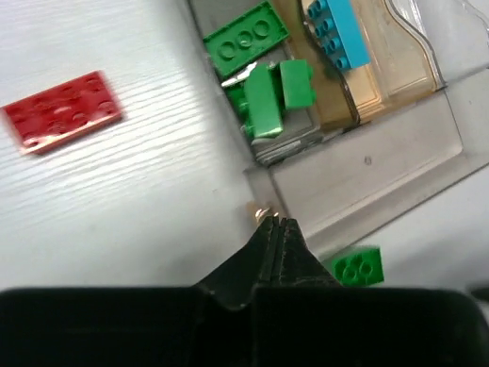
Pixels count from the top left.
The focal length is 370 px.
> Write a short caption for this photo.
Sorting toy bricks with a gripper
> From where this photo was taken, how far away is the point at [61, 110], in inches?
9.3 inches
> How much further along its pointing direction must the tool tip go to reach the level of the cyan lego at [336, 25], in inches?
7.8 inches
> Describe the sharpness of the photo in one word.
Blurry
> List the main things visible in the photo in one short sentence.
A red brick, several green bricks, a blue brick, a clear divided container and a black gripper are in view.
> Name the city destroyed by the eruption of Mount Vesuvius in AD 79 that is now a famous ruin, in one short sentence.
The city was Pompeii.
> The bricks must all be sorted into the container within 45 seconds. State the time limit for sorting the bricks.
45 seconds
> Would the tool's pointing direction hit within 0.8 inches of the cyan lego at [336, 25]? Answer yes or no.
No
